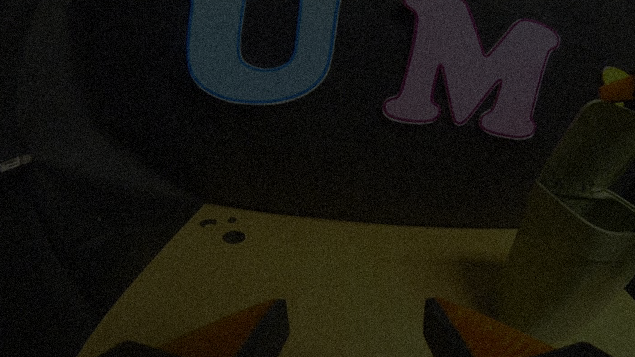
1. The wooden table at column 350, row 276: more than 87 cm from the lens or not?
No.
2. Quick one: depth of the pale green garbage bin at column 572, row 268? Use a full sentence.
The pale green garbage bin at column 572, row 268 has a depth from the camera of 23.7 cm.
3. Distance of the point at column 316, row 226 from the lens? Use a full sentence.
The z-distance from the camera to the point at column 316, row 226 is 71.0 cm.
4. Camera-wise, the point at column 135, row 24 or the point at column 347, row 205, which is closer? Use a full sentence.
For the point at column 135, row 24 versus the point at column 347, row 205, closer to the camera is the point at column 135, row 24.
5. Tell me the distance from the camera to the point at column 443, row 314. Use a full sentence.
The image puts the point at column 443, row 314 at a depth of 11.6 cm.
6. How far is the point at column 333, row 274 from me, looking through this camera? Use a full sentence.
The range from the camera to the point at column 333, row 274 is 54.2 cm.
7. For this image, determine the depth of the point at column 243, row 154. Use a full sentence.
In this image, the depth of the point at column 243, row 154 is roughly 59.9 cm.
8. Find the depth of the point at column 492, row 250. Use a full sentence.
The depth of the point at column 492, row 250 is 60.1 cm.
